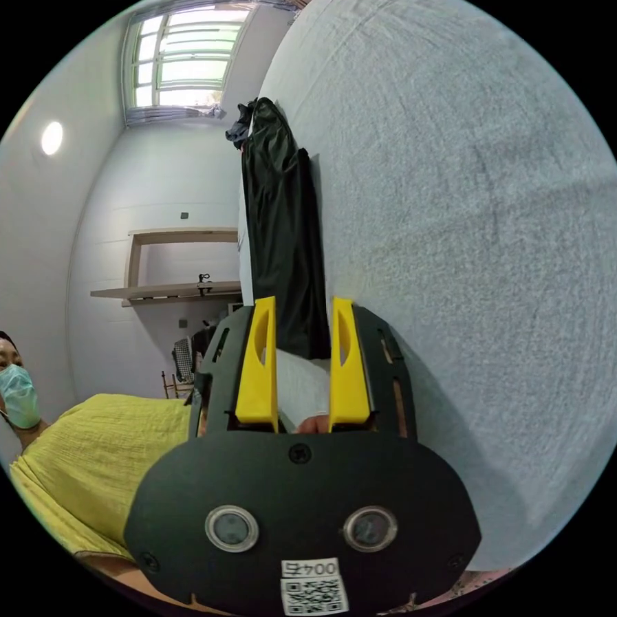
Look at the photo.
### How far from the camera would you say pixel (198, 258) is? In cm, please.
296cm

### Depth estimate for pixel (456, 246), please. In cm, please.
10cm

### Distance of pixel (447, 230) from camera < 21cm?
Yes

### Report the point-to-point distance between pixel (160, 197) and pixel (165, 391). In cm, please.
314cm

